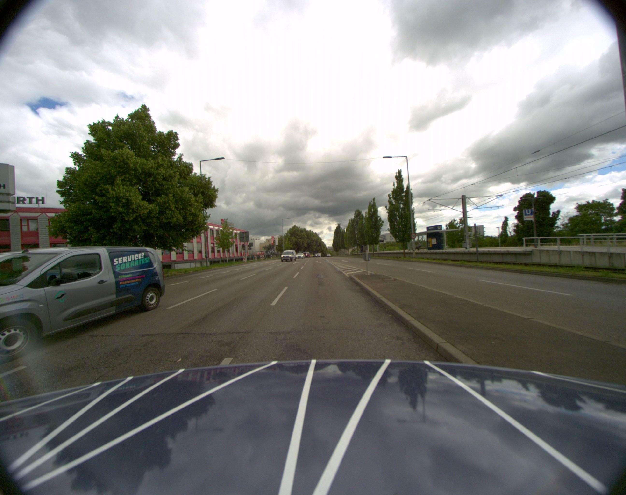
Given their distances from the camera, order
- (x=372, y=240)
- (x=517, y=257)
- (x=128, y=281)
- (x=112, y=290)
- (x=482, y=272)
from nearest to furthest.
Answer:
1. (x=112, y=290)
2. (x=128, y=281)
3. (x=482, y=272)
4. (x=517, y=257)
5. (x=372, y=240)

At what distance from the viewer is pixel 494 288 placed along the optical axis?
26.3 feet

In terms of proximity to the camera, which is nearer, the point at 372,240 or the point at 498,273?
the point at 498,273

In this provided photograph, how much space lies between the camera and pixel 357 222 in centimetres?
4707

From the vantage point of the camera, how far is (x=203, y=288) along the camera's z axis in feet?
33.8

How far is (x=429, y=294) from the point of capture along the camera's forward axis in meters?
6.95

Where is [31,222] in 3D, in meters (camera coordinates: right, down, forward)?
(-31.93, -3.06, 24.82)

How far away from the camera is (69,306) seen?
412 cm

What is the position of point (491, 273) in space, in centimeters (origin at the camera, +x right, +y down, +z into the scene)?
(974, 127, 1209)

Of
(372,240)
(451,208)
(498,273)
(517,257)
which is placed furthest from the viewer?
(372,240)

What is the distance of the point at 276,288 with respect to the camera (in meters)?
9.62

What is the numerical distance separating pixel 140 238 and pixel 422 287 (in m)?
19.5

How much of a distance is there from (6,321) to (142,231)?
12.8 metres

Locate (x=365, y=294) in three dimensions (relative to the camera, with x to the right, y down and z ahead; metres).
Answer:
(1.78, 1.54, 7.66)

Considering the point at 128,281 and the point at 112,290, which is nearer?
the point at 112,290

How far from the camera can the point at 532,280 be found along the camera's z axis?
9.48 meters

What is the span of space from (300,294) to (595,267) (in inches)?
709

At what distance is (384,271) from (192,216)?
14262 mm

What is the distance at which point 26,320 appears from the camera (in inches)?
139

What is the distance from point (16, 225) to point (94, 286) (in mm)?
34480

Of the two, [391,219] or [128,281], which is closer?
[128,281]

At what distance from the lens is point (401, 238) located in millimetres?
25597

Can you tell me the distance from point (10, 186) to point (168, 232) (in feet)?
36.8
